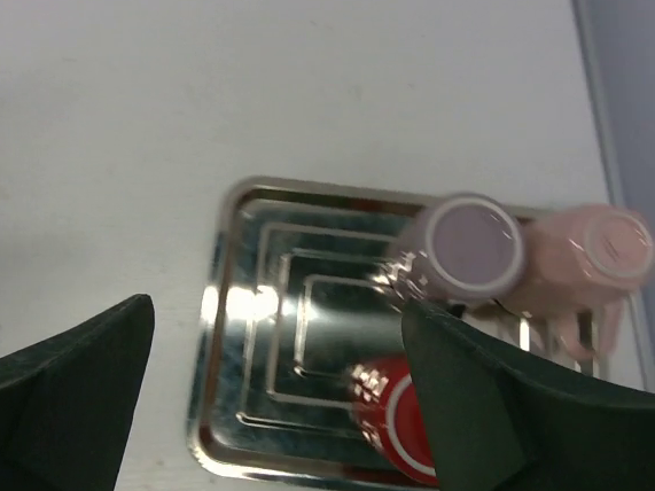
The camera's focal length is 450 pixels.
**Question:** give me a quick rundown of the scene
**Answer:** A shiny metal tray with line patterns on its base sits on a pale surface. Lilac, pink and red mugs are grouped toward its right side, and the left part of the tray is empty. Two dark gripper fingers show at the bottom of the frame.

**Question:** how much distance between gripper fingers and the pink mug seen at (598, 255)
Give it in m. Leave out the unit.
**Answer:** 0.257

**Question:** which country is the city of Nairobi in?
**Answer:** Nairobi is in Kenya.

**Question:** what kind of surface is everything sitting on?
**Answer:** It's a plain, pale surface that looks like a tabletop.

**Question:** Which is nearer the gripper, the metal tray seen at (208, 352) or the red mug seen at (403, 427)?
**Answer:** red mug

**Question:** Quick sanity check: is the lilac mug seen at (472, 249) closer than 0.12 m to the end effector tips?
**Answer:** No

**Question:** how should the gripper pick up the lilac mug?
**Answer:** gently, around its sides, clear of the pink one

